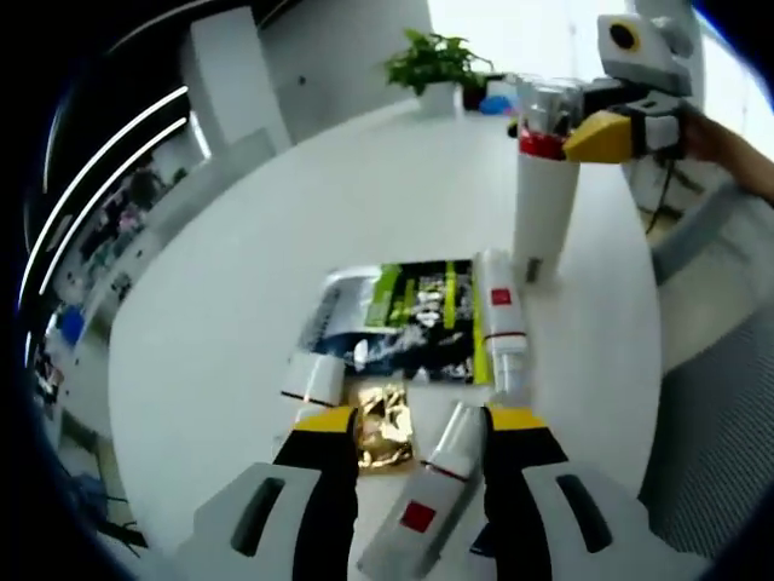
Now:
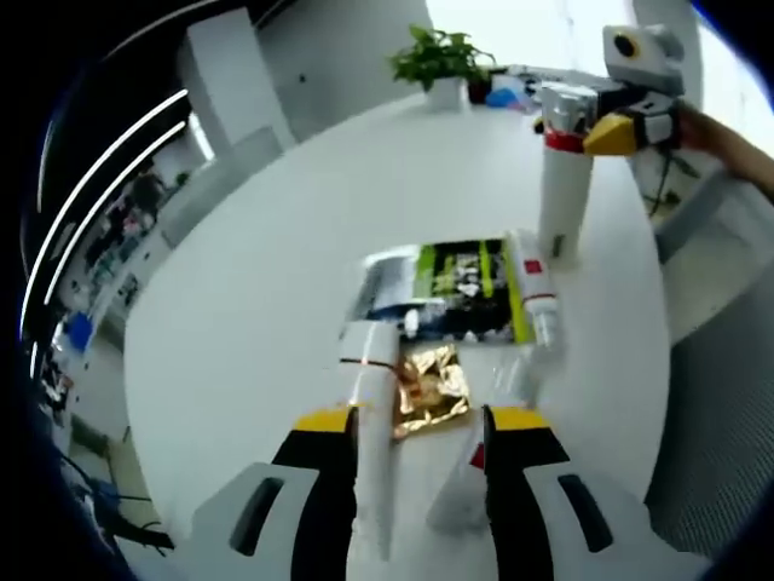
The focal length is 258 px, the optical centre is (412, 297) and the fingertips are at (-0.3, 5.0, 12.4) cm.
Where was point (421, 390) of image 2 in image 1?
[364, 430]
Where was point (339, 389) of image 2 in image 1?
[283, 421]
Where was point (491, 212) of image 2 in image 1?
[471, 231]
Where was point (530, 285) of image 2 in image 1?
[495, 319]
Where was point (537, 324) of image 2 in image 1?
[498, 367]
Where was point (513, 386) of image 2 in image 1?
[461, 436]
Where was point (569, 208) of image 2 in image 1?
[547, 226]
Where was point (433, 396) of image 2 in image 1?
[375, 438]
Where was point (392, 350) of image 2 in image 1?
[334, 389]
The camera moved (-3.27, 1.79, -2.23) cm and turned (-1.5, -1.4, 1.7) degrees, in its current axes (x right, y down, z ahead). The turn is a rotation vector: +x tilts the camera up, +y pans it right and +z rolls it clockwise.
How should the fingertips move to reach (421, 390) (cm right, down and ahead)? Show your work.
In image 1: (364, 430)
Lens distortion: too large to triangulate
Estimated depth ≈ 17.8 cm
Right of the camera ≈ 0.6 cm
Down from the camera ≈ 6.7 cm
Offset = (right, down, depth) - fingertips = (0.6, 6.7, 17.8) - (-0.3, 5.0, 12.4) = (0.9, 1.7, 5.4) cm
Would closing now pinch that exact spot? no
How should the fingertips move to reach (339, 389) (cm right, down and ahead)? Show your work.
In image 1: (283, 421)
Lens distortion: too large to triangulate
Estimated depth ≈ 16.5 cm
Right of the camera ≈ -5.1 cm
Down from the camera ≈ 6.3 cm
Offset = (right, down, depth) - fingertips = (-5.1, 6.3, 16.5) - (-0.3, 5.0, 12.4) = (-4.8, 1.3, 4.1) cm
Would closing now pinch that exact spot? no
